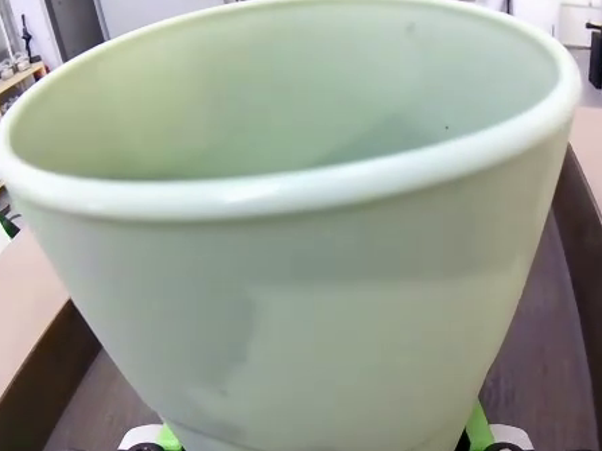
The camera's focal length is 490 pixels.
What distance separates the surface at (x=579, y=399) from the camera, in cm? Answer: It's 17.2 centimeters away.
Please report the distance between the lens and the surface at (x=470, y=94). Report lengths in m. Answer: That's 0.093 meters.
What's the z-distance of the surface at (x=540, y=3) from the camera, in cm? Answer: Roughly 287.7 centimeters.
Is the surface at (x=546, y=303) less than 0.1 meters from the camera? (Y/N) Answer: N
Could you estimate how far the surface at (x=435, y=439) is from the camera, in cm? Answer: Maybe 8.3 centimeters.
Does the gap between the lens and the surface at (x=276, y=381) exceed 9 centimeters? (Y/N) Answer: N
